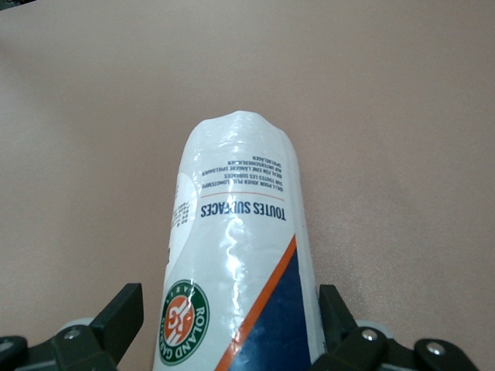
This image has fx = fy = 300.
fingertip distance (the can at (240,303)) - 5.2 cm.
